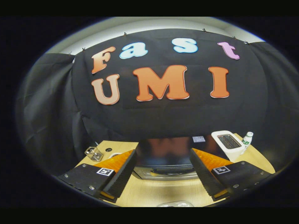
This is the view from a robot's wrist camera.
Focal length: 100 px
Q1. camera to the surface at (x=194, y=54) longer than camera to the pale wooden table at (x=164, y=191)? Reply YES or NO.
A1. YES

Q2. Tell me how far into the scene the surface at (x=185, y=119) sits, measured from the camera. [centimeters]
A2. 75.9

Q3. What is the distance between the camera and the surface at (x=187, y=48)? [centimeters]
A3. 58.7

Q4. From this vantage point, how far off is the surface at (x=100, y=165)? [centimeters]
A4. 9.7

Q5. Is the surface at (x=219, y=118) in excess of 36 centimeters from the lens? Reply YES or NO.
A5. YES

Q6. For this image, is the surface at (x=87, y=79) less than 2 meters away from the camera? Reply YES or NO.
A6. YES

